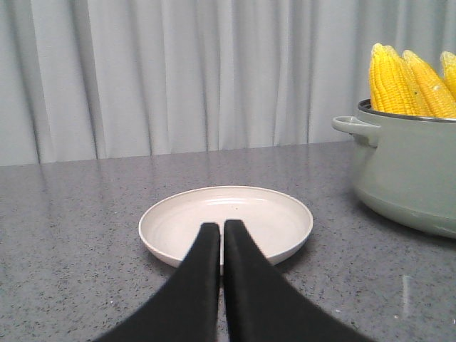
gripper has to go left to reach the pot?
Options: Yes | No
No
Estimate the straight-line distance from the gripper tips to the cream plate.
Options: 3.6 centimetres | 32.1 centimetres | 15.5 centimetres | 7.5 centimetres
32.1 centimetres
